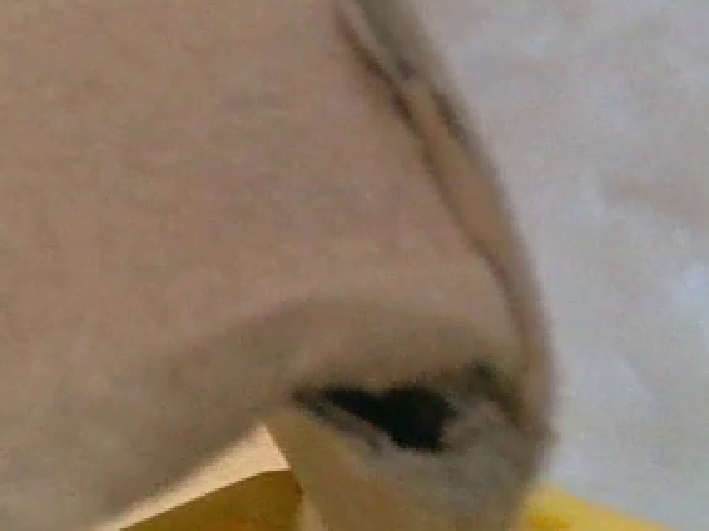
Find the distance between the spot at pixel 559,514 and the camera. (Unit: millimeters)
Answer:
It's about 83 millimeters away.
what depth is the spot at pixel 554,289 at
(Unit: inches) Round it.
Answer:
About 8 inches from the camera.
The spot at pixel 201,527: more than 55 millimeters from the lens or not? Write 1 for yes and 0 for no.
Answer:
1
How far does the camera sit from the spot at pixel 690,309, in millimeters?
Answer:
Its depth is about 190 millimeters.
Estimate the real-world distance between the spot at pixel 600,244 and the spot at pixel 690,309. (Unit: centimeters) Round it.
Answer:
~2 centimeters
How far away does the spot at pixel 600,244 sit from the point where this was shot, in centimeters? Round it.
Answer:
Roughly 20 centimeters.
